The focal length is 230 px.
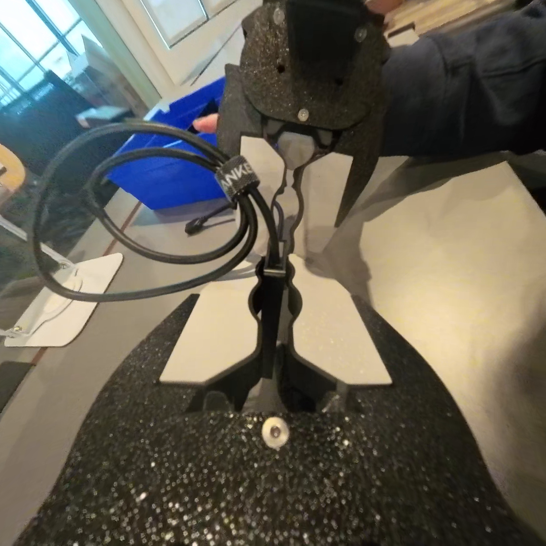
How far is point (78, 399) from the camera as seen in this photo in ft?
0.850

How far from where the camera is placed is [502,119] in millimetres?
188

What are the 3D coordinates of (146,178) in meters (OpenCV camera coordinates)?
(-0.211, -0.157, 0.381)

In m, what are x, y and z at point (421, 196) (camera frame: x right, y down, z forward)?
(0.145, -0.075, 0.223)

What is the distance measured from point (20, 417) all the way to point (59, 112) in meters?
1.270

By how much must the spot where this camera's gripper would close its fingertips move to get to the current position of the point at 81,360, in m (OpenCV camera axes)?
(-0.248, 0.122, 0.152)

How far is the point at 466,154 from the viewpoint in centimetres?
22.4

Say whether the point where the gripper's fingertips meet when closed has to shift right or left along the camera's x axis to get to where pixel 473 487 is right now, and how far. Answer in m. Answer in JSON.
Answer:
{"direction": "right", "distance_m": 0.039}

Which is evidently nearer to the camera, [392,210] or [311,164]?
[311,164]

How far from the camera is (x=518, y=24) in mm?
169

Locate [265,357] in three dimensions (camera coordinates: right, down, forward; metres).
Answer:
(-0.004, 0.049, 0.133)

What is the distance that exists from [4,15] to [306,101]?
591.9 cm

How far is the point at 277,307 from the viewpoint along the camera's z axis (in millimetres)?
119

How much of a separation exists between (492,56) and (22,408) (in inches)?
23.60

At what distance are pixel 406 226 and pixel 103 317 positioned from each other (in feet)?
1.309

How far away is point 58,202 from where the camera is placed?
280.8 centimetres

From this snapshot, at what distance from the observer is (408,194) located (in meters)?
0.231

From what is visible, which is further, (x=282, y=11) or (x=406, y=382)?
(x=282, y=11)

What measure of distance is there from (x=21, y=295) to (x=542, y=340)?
3.618 meters

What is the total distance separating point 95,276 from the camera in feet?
1.321

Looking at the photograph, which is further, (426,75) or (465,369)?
(426,75)

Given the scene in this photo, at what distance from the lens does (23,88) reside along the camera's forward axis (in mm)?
3833

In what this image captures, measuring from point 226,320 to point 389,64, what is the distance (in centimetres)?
23.6

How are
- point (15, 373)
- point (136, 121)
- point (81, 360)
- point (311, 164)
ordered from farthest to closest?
point (15, 373), point (81, 360), point (311, 164), point (136, 121)

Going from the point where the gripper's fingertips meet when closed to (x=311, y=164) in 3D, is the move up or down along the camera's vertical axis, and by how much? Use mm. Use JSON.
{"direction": "up", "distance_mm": 53}

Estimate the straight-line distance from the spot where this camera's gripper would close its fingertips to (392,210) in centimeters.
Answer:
15.5

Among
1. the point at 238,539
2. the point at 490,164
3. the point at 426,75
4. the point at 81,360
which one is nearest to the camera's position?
the point at 238,539
